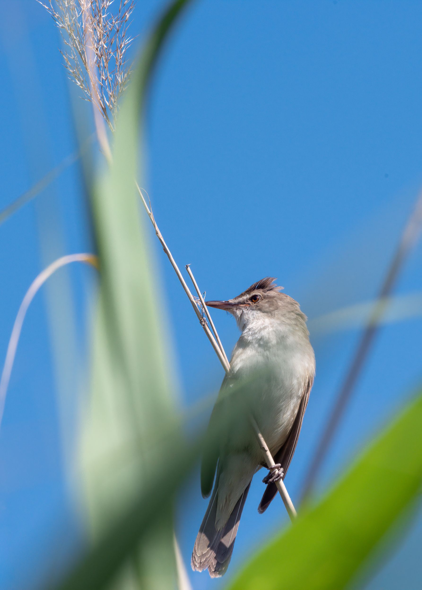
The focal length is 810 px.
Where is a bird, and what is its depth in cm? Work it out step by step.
Location: (269, 406)
Edges: (212, 576), (280, 288)
Apparent span = sqrt((280 - 212)^2 + (576 - 288)^2) = 296 px
Physical span ≈ 17.0 cm
Distance = focal length * physical span / apparent span = 810 * 17.0 / 296 = 46.5 cm
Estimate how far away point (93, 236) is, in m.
0.210
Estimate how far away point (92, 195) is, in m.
0.211
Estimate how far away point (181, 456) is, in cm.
19.1
